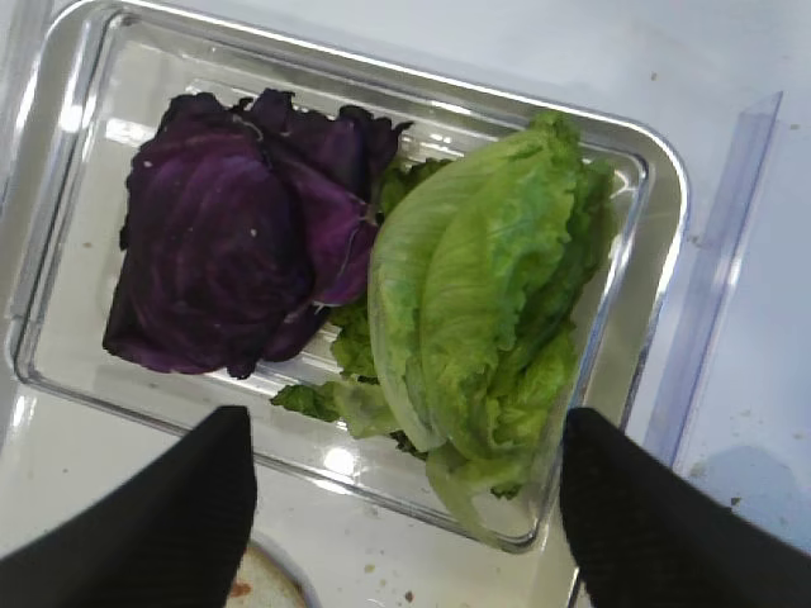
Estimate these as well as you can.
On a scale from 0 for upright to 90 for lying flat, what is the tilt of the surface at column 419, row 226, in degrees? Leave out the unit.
70
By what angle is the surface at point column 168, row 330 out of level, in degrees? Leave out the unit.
40
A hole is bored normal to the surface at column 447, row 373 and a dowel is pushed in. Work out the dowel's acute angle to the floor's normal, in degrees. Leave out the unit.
28
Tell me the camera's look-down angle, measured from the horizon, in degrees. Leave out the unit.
84
